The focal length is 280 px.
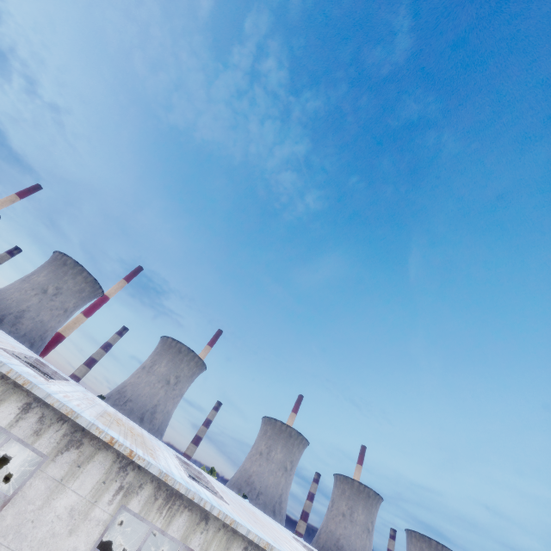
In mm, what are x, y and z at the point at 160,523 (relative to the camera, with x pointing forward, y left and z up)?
(8125, 3390, -7325)

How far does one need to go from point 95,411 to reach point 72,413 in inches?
101

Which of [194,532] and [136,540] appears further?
[136,540]

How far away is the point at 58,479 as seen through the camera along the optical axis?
24.6 feet

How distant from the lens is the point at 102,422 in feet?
29.8

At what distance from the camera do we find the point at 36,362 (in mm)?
12812

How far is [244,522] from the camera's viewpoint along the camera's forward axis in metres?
9.41

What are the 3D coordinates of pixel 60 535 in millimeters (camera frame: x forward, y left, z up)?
(7098, 5534, -6687)

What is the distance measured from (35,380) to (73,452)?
2431mm

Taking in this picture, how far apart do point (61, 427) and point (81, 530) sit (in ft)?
8.77

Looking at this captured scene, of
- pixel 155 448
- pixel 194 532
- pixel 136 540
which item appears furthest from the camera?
pixel 136 540

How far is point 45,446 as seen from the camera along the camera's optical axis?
7.61 metres

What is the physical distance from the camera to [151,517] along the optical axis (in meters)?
8.09

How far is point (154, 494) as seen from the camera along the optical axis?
832 cm

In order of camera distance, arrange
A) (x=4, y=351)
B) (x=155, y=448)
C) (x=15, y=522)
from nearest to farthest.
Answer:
(x=15, y=522), (x=4, y=351), (x=155, y=448)

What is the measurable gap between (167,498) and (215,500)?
1.99 metres

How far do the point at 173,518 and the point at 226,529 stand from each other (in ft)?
5.91

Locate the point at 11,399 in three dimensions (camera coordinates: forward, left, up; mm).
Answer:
(7660, 7337, -3435)

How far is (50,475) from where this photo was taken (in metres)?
7.43

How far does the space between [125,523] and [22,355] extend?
53.1 feet

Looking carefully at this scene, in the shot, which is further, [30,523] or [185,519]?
[185,519]

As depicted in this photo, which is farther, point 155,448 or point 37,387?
point 155,448

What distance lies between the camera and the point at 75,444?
7918 mm
